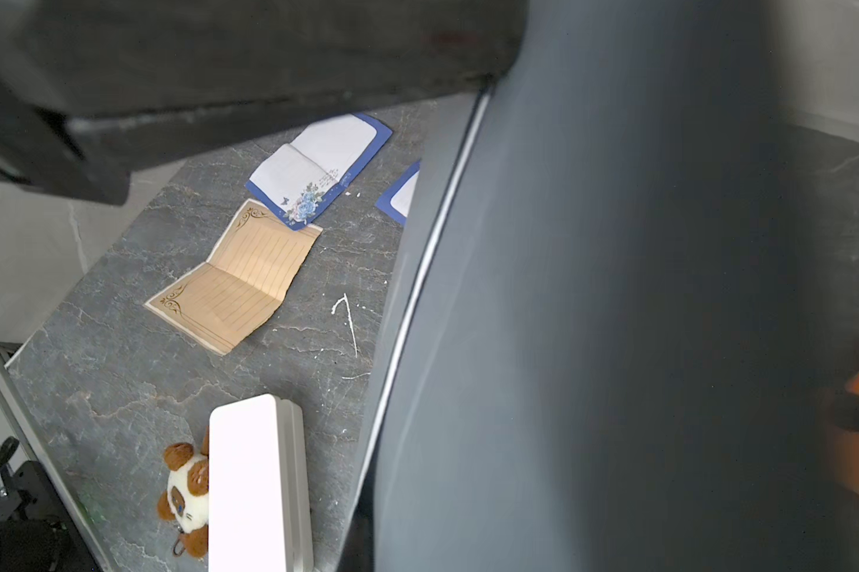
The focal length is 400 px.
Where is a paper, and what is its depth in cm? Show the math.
Pixel: (230, 294)
Edge pixels: (185, 332), (288, 228)
Apparent size = √((288 − 185)² + (332 − 228)²) = 146 px
Real size ≈ 16.0 cm
Distance from the camera = focal length × real size ÷ apparent size = 400 × 16.0 ÷ 146 = 43.8 cm
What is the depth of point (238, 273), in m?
0.476
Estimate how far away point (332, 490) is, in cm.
35.7
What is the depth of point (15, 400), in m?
0.484
